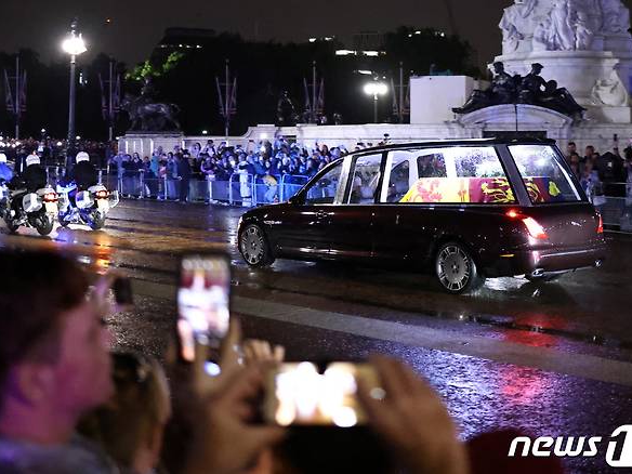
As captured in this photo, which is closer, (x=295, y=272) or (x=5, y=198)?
(x=295, y=272)

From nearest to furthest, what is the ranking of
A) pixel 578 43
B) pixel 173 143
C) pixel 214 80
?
pixel 578 43
pixel 173 143
pixel 214 80

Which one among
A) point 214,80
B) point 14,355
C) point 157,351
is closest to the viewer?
point 14,355

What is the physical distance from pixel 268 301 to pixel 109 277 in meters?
9.37

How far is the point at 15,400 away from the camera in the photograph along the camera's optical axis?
1927 millimetres

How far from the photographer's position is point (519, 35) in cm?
3864

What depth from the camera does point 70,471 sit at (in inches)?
76.3

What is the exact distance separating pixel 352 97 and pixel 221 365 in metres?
77.6

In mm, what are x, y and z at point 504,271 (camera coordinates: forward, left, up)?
(12093, -2093, -378)

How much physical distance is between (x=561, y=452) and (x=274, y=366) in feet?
14.0

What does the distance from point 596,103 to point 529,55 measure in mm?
2952

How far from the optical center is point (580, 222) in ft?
41.0

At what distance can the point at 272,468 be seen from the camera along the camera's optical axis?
2317 mm

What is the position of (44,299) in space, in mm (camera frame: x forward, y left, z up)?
(1981, 495, -114)

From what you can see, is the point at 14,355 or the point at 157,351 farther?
the point at 157,351

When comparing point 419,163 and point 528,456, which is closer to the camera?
point 528,456

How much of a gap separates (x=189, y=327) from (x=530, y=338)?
7.80 meters

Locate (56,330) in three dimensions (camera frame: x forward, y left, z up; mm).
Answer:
(1973, 472, -170)

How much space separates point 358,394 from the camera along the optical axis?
2.03 m

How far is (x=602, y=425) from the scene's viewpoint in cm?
684

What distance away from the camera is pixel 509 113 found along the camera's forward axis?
3440 centimetres

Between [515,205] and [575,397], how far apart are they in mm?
4879

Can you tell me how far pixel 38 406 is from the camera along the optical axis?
1.94 m
